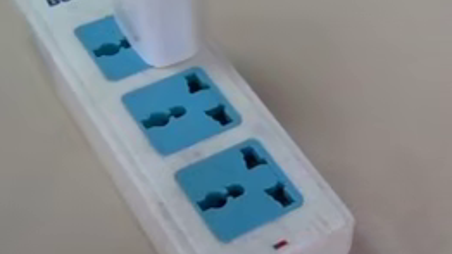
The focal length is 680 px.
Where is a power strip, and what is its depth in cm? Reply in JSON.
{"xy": [240, 215], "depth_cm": 22.8}
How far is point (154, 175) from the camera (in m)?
0.233
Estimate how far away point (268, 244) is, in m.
0.223
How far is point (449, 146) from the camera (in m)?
0.301
